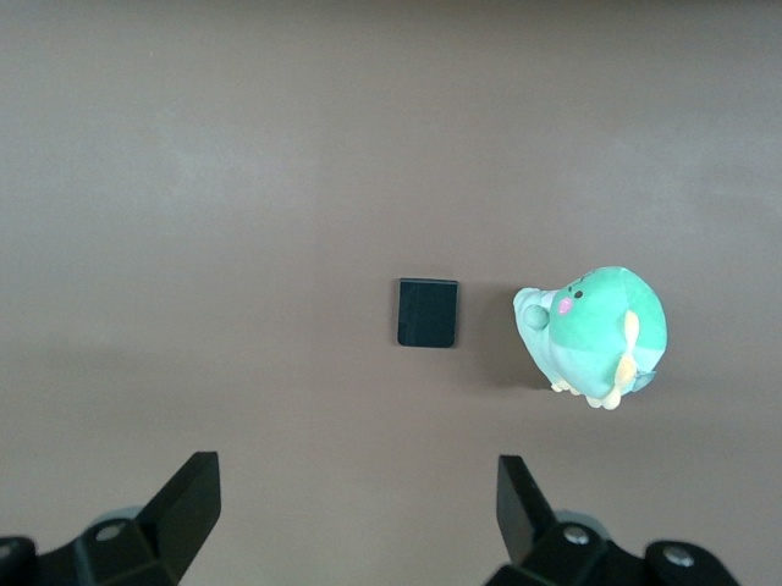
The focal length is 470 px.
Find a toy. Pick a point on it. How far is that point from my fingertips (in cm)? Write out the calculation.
Where the fingertips would meet: pixel (362, 466), depth ≈ 16.4 cm
Toy: pixel (595, 332), depth ≈ 41.9 cm
Ahead = object depth − fingertip depth = 41.9 − 16.4 = 25.5 cm
Right of the fingertips ≈ 19.0 cm
Down from the fingertips ≈ -2.6 cm
Distance = √(ahead² + right² + down²) = √(25.5² + 19.0² + (-2.6)²) = 31.9 cm
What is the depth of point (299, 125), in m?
0.583
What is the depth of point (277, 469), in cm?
62.9
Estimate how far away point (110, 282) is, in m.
0.610
